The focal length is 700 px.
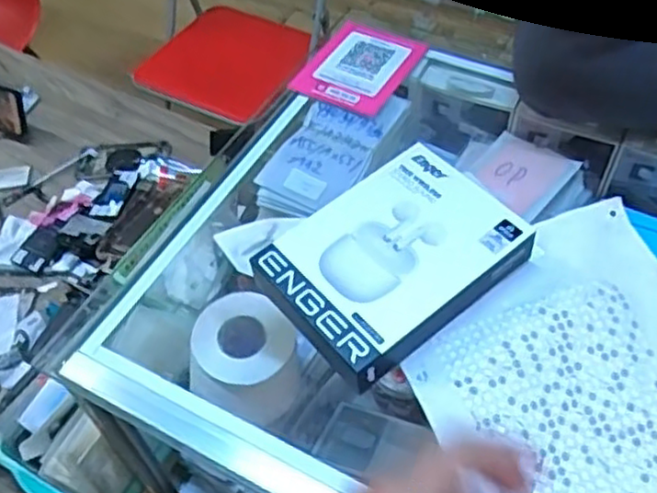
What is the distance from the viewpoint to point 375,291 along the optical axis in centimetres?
45.0

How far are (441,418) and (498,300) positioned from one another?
3.82 inches

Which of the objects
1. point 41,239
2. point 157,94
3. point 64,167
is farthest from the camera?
point 157,94

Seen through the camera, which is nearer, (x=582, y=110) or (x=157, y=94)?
(x=582, y=110)

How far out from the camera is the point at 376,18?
97.58 inches

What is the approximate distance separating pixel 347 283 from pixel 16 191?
0.749 m

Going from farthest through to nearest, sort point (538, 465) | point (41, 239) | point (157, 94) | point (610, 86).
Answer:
point (157, 94) > point (41, 239) > point (610, 86) > point (538, 465)

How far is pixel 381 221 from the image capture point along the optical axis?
1.576ft

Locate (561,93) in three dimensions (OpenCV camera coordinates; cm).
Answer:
(20.8, -13.6, 62.1)

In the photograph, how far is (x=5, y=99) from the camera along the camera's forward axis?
1051mm

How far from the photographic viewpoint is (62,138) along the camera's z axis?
109.5 cm

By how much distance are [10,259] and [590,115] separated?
744 mm

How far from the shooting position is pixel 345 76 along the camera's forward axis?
69.6cm

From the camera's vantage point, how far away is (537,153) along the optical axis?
669mm

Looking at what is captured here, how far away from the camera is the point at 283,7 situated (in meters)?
2.539

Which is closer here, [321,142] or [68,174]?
[321,142]

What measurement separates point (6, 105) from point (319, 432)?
705 mm

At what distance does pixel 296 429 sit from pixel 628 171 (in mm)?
418

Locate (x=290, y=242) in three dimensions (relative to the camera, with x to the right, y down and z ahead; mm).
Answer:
(-26, -3, 480)

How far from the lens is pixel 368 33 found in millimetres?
734

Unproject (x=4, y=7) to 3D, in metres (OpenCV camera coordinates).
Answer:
(-0.880, -0.647, 1.894)

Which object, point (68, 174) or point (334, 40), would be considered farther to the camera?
point (68, 174)

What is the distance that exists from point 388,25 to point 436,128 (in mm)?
1859
